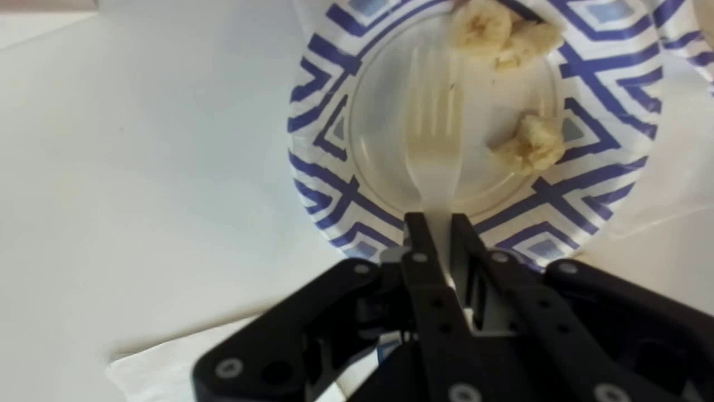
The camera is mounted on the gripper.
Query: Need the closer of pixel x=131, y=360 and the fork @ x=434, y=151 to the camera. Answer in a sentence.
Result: That's the fork @ x=434, y=151.
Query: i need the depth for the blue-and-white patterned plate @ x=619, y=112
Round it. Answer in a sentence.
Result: It's 17 cm away.
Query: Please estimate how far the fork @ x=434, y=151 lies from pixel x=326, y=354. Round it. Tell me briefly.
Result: Best guess: 11 cm.
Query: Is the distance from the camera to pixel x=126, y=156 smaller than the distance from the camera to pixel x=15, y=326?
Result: Yes.
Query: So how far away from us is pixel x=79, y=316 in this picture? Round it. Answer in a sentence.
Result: I'd estimate 23 cm.
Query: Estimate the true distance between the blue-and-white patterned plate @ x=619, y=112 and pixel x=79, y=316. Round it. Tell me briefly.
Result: Straight line: 29 cm.
